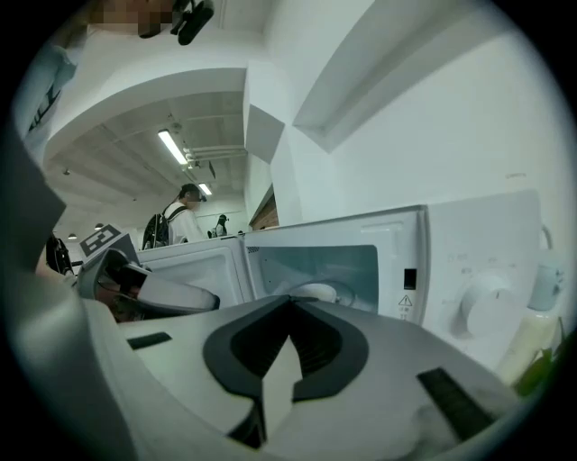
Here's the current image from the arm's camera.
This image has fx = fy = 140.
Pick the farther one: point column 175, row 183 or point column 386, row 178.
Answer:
Point column 175, row 183.
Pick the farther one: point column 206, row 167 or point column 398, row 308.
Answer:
Point column 206, row 167.
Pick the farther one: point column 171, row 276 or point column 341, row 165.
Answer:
Point column 341, row 165.
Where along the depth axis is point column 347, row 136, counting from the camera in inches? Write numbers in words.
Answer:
Seventeen inches.
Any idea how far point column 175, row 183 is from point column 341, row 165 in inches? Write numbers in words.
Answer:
One hundred ninety-nine inches.
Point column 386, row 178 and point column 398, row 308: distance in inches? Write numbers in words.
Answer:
Fifteen inches.
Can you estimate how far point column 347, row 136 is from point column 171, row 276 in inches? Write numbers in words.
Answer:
Twenty-seven inches.
